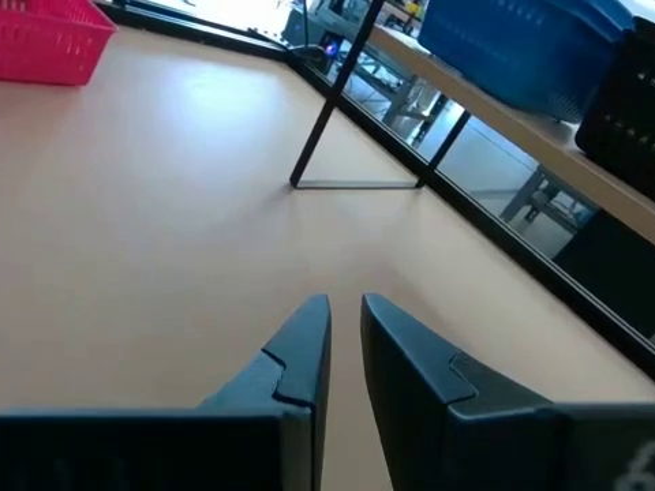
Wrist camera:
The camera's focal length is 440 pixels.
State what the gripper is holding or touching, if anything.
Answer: Nothing
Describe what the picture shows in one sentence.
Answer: A dark two-fingered gripper points over a mostly empty pale tabletop, with a pink basket at the upper left and blue and black baskets on a wooden shelf with a black metal frame at the upper right.
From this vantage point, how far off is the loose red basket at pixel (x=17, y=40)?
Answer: 31.6 cm
